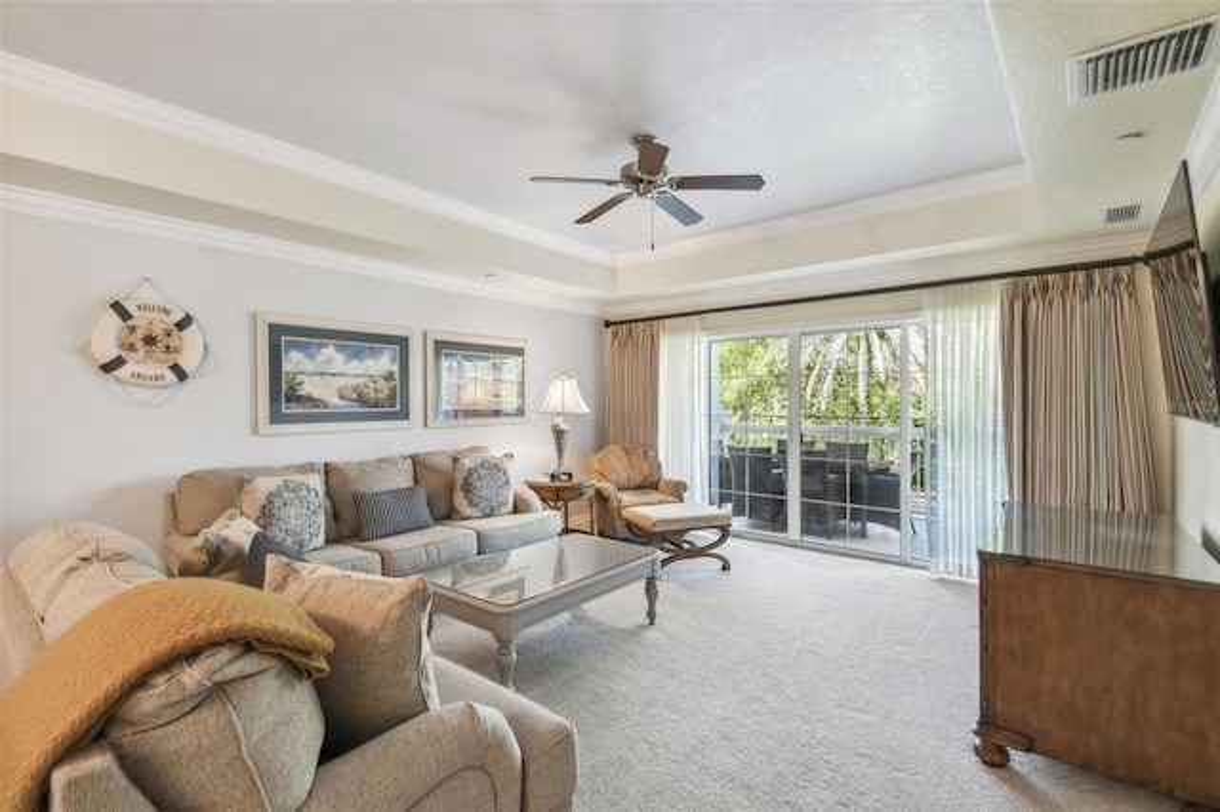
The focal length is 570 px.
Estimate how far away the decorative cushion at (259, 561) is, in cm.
212.0
